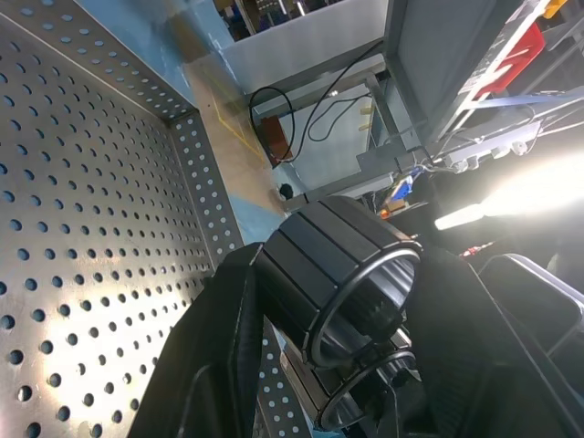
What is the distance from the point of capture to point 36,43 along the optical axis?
232 mm

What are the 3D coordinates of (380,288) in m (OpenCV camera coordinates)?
(0.019, 0.015, 0.080)

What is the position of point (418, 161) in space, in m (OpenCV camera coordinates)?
(0.332, -0.157, 0.951)

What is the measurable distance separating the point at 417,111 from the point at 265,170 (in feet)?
1.34

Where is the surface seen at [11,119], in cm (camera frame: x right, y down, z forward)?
(-15.2, -5.5, 18.9)

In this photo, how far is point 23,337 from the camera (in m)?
0.15

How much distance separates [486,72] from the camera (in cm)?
58.5

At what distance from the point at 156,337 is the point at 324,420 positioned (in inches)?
6.20

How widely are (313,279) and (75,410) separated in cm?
15.3

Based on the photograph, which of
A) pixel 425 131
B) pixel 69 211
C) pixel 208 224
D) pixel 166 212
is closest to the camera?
pixel 69 211

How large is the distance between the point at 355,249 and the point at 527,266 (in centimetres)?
12.7

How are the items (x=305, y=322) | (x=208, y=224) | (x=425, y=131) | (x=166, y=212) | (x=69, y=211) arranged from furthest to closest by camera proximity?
(x=425, y=131) → (x=208, y=224) → (x=166, y=212) → (x=69, y=211) → (x=305, y=322)

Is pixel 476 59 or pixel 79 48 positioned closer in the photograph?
pixel 79 48

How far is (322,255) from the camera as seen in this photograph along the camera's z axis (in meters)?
0.08

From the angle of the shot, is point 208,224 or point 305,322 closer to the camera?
point 305,322

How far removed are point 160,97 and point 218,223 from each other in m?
0.14

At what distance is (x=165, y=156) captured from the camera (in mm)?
362

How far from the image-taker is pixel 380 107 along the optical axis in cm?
106.0

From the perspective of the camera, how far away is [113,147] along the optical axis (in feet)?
0.90

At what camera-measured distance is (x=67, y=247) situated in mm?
193

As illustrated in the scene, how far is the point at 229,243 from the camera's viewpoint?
1.240 ft

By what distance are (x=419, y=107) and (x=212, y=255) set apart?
0.73 metres

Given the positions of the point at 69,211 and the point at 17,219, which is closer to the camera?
the point at 17,219
